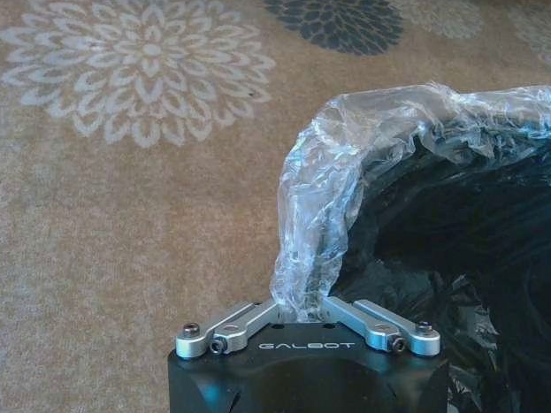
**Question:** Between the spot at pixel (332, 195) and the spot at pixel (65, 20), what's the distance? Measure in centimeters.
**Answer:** 69.0 centimeters

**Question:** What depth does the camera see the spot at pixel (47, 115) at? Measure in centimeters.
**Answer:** 51.5 centimeters

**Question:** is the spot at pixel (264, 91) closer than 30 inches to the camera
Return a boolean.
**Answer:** true

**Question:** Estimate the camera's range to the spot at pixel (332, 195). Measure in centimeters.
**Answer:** 15.3 centimeters

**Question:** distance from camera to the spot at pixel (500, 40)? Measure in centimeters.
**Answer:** 97.5 centimeters

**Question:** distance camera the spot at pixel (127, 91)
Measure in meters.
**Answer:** 0.573 meters

